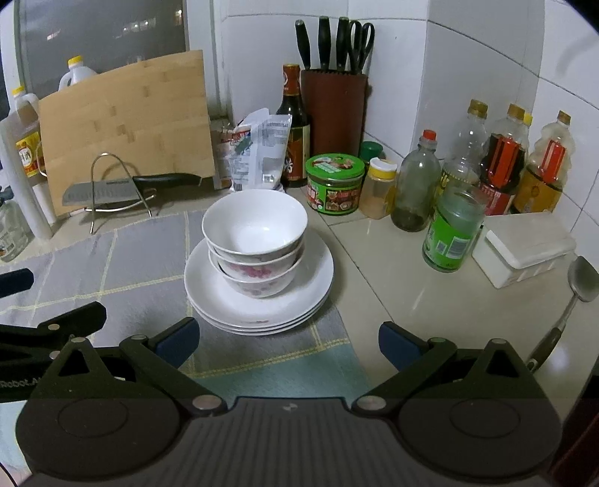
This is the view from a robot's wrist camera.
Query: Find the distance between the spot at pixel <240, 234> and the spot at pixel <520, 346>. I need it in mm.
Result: 421 millimeters
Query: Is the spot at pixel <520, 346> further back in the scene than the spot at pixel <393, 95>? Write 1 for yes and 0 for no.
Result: 0
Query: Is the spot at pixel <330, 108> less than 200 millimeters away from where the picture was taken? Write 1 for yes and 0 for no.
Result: 0
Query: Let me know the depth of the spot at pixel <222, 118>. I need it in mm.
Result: 603 millimeters
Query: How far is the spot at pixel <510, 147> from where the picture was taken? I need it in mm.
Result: 336 millimeters
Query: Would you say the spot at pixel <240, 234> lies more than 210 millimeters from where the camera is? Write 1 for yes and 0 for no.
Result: 1
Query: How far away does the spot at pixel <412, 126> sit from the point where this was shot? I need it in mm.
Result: 385 millimeters
